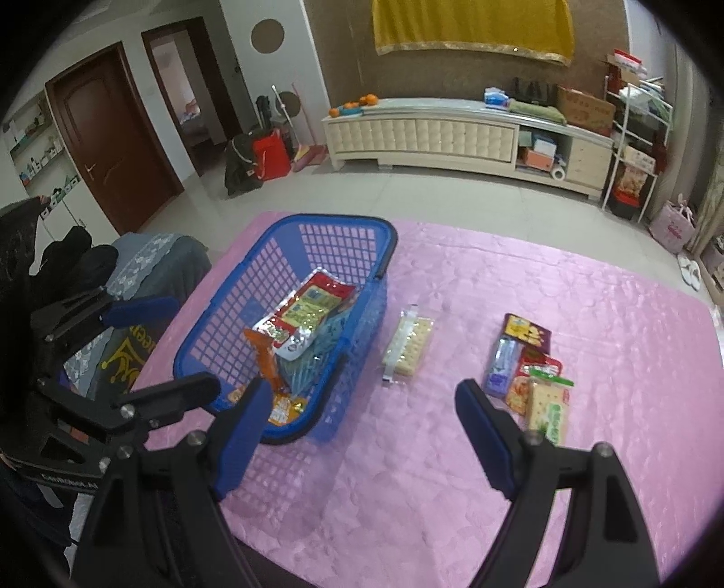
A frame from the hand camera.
Is the point at (409,204) less than 75 centimetres away from where the picture was taken?
A. No B. Yes
A.
Estimate the real-world distance between the point at (525,320) and the green-labelled cracker pack at (550,410).
A. 6.0 centimetres B. 13.0 centimetres
B.
Say how far the point at (409,204) is from the point at (135,351).
A. 44.6 centimetres B. 76.0 centimetres C. 129.3 centimetres
C.
Under 58 centimetres from the camera, the point at (525,320)?
A. Yes B. No
A.
How far are the point at (420,471) and the point at (497,405) from each other?
A. 5.7 centimetres B. 8.1 centimetres C. 11.6 centimetres
C.
Quick check: how far is the point at (220,230) from the point at (221,135)?
A. 252.9 centimetres B. 139.6 centimetres C. 458.4 centimetres D. 77.0 centimetres
A.
How far is the point at (497,405) from where the picture was taken?
A. 28.0 centimetres B. 17.7 centimetres C. 44.2 centimetres D. 69.9 centimetres
A.
Which has the larger distance to the camera, the point at (220,230) or the green-labelled cracker pack at (550,410)?
A. the green-labelled cracker pack at (550,410) B. the point at (220,230)
B.
